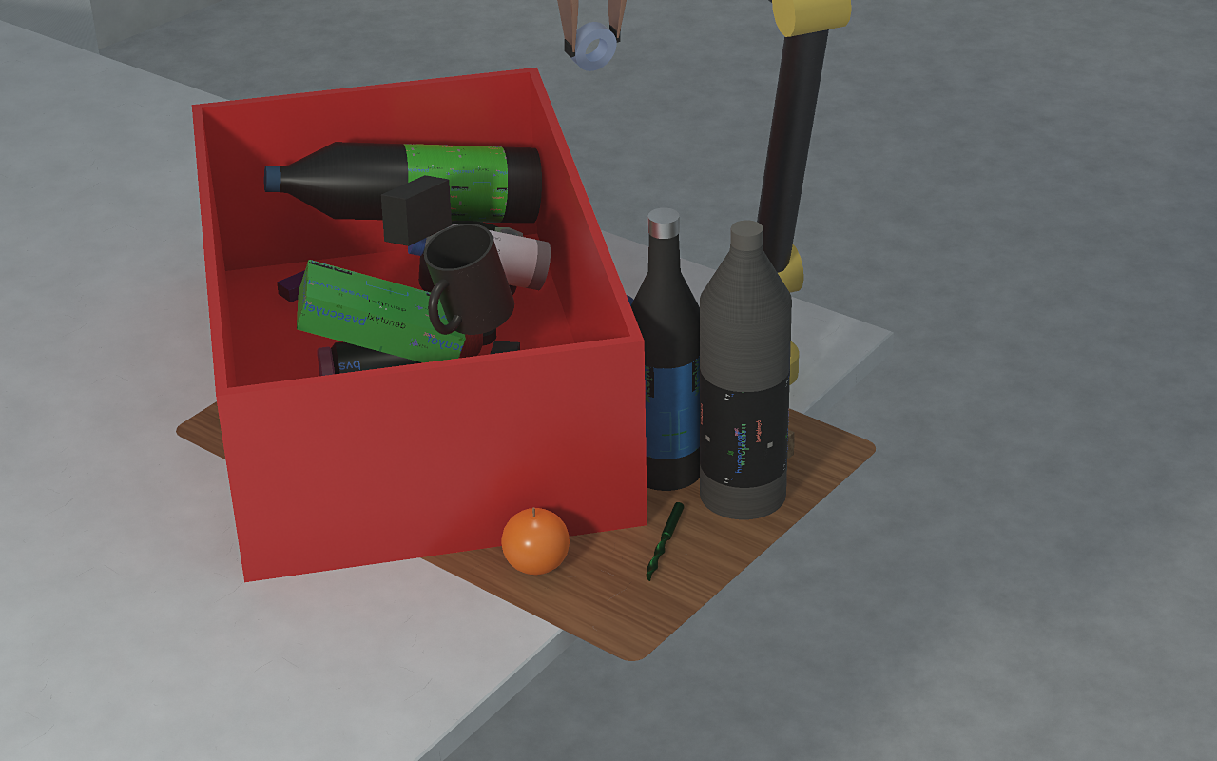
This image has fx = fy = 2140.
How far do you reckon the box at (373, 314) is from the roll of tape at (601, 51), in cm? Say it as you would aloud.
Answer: Sixty-five centimetres
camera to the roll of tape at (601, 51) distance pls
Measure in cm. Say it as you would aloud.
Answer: Two hundred seventy centimetres
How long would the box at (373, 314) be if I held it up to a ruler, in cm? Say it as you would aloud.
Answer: Eighteen centimetres
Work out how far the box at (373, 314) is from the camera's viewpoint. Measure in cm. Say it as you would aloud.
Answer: Two hundred twenty centimetres
